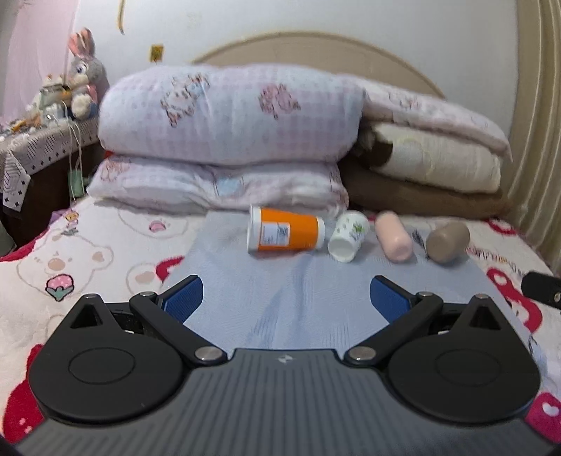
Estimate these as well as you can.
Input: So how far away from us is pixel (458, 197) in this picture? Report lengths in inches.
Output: Close to 27.2 in.
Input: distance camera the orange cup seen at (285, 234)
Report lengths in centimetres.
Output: 45.4 cm, roughly.
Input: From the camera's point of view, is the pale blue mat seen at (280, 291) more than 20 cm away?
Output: Yes.
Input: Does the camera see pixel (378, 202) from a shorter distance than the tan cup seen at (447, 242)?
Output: No.
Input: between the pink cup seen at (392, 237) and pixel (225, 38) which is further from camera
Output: Pixel (225, 38) is farther.
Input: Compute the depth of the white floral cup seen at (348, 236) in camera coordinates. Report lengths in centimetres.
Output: About 45.9 cm from the camera.
